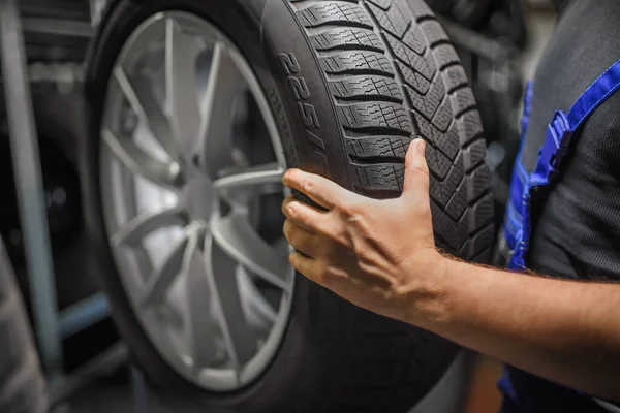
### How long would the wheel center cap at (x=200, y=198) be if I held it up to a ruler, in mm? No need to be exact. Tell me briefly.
I'd put the wheel center cap at (x=200, y=198) at 52 mm.

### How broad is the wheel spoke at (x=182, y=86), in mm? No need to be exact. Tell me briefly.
About 37 mm across.

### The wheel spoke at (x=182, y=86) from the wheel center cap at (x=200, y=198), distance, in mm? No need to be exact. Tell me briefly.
About 137 mm apart.

